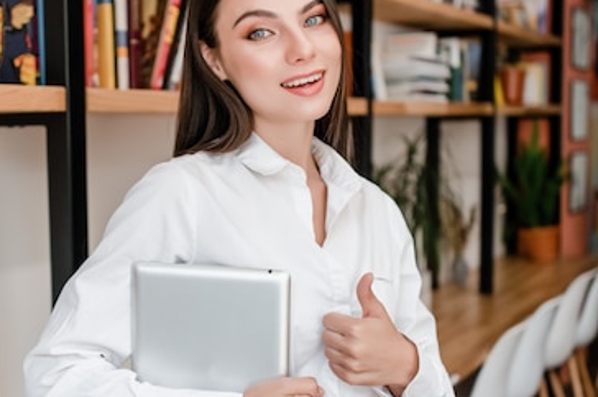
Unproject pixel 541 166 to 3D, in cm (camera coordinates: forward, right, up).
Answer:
(509, 122, 16)

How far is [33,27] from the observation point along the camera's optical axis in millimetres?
1777

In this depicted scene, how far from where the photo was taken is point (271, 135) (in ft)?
4.39

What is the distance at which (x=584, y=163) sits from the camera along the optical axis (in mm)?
5790

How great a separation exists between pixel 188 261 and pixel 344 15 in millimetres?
2337

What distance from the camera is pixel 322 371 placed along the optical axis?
126cm

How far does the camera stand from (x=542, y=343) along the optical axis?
3.37 meters

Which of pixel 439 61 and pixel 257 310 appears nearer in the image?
pixel 257 310

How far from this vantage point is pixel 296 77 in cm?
128

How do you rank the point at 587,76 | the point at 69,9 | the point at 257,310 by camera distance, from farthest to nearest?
the point at 587,76 → the point at 69,9 → the point at 257,310

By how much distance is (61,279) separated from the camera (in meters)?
1.70

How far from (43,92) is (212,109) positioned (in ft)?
1.52

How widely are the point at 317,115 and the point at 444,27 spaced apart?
304 centimetres

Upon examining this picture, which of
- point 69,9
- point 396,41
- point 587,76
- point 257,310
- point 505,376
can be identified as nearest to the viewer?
point 257,310

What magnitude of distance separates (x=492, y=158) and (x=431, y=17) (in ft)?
2.65

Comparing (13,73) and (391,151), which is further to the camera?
(391,151)

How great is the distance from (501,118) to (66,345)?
461 cm

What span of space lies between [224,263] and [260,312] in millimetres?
136

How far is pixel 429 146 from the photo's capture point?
4.34 m

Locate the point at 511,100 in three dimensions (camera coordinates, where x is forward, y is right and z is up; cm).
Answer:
(496, 104, 48)

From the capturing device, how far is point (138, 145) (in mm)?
2509

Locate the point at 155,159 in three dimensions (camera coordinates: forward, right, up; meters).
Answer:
(2.60, -0.38, 0.10)

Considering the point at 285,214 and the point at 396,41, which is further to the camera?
the point at 396,41
